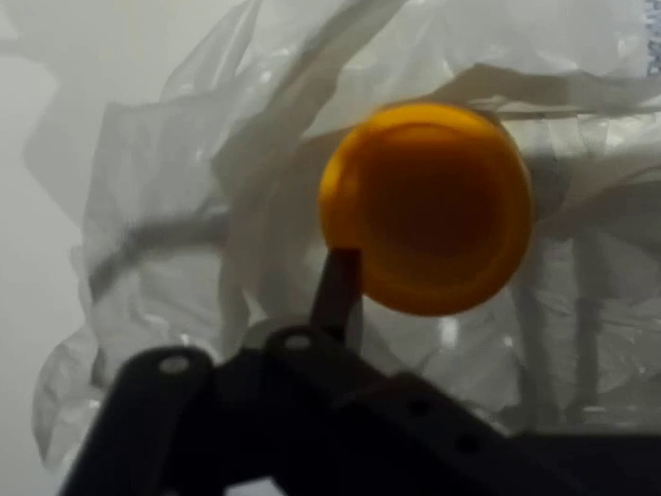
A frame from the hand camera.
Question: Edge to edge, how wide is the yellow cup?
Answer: 49 mm

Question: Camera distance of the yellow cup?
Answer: 158 mm

